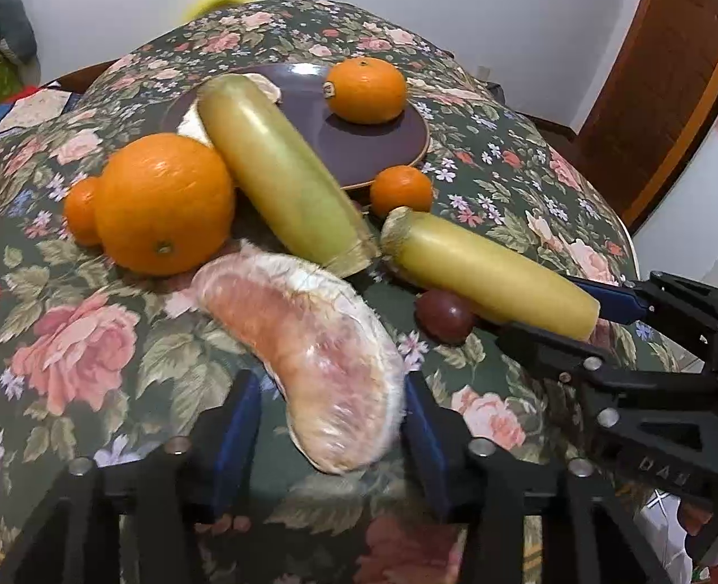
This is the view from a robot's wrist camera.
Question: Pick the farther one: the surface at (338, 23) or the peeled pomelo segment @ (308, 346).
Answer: The surface at (338, 23).

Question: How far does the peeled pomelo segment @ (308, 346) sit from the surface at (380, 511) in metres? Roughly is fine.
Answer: 0.06 m.

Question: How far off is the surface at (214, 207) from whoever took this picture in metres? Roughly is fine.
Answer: 0.13 m.

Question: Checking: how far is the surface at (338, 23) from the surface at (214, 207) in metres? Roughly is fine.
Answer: 0.57 m.

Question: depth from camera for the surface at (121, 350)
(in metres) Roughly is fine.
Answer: 0.11 m.

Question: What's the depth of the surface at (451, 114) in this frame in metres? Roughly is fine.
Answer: 0.29 m.

